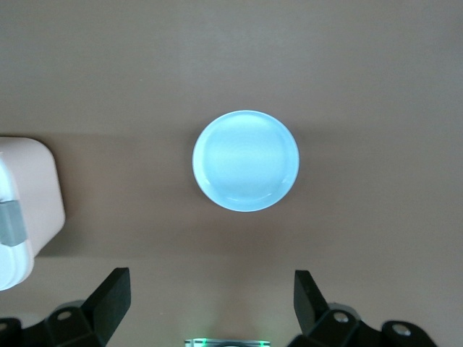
Give me the in-plane correction for aiming the gripper at the light blue plate at (244, 153).
[A] left 3.5 centimetres, down 5.8 centimetres
[B] right 3.5 centimetres, down 5.8 centimetres
[C] right 3.5 centimetres, up 5.8 centimetres
[D] left 3.5 centimetres, up 5.8 centimetres
Answer: [C]
tcp to the light blue plate at (244, 153) along the approach axis, how far
[A] 34.6 centimetres
[B] 51.0 centimetres
[C] 23.5 centimetres
[D] 75.2 centimetres
Answer: [A]
